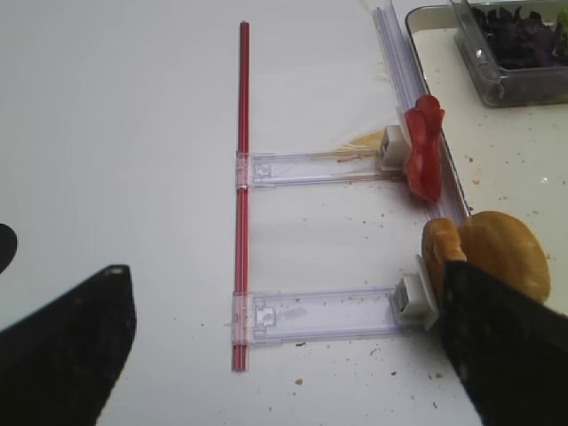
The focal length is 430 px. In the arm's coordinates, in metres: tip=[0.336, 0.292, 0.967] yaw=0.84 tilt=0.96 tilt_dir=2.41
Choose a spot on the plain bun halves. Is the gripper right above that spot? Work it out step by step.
Plain bun halves: at (486, 253)
Going straight down, the gripper lands at: (284, 406)
Error right in the image ≈ 0.128 m
Error up in the image ≈ 0.076 m
Image right, in the arm's axes = (cos(yaw), sin(yaw)) = (cos(0.84), sin(0.84)) = (0.667, 0.745)
Image up, in the arm's axes = (-sin(yaw), cos(yaw)) = (-0.745, 0.667)
Move = error right * image right + error up * image up = 0.128 * (0.667, 0.745) + 0.076 * (-0.745, 0.667) = (0.029, 0.146) m
New position = tip + move = (0.336, 0.292) + (0.029, 0.146) = (0.365, 0.438) m
Length of the move = sqrt(0.029^2 + 0.146^2) = 0.149 m
Lined up (within 0.02 m)? 0.149 >= 0.02, so no
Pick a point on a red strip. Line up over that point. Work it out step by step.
Red strip: at (240, 195)
Going straight down, the gripper lands at: (284, 406)
Error right in the image ≈ -0.037 m
Error up in the image ≈ 0.172 m
Image right, in the arm's axes = (cos(yaw), sin(yaw)) = (cos(0.84), sin(0.84)) = (0.667, 0.745)
Image up, in the arm's axes = (-sin(yaw), cos(yaw)) = (-0.745, 0.667)
Move = error right * image right + error up * image up = -0.037 * (0.667, 0.745) + 0.172 * (-0.745, 0.667) = (-0.153, 0.087) m
New position = tip + move = (0.336, 0.292) + (-0.153, 0.087) = (0.183, 0.379) m
Length of the move = sqrt((-0.153)^2 + 0.087^2) = 0.176 m
Lined up before the move (within 0.02 m)? 0.176 >= 0.02, so no
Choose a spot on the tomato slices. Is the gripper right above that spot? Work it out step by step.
Tomato slices: at (423, 147)
Going straight down, the gripper lands at: (284, 406)
Error right in the image ≈ 0.113 m
Error up in the image ≈ 0.178 m
Image right, in the arm's axes = (cos(yaw), sin(yaw)) = (cos(0.84), sin(0.84)) = (0.667, 0.745)
Image up, in the arm's axes = (-sin(yaw), cos(yaw)) = (-0.745, 0.667)
Move = error right * image right + error up * image up = 0.113 * (0.667, 0.745) + 0.178 * (-0.745, 0.667) = (-0.057, 0.203) m
New position = tip + move = (0.336, 0.292) + (-0.057, 0.203) = (0.279, 0.495) m
Length of the move = sqrt((-0.057)^2 + 0.203^2) = 0.211 m
Lined up (within 0.02 m)? 0.211 >= 0.02, so no
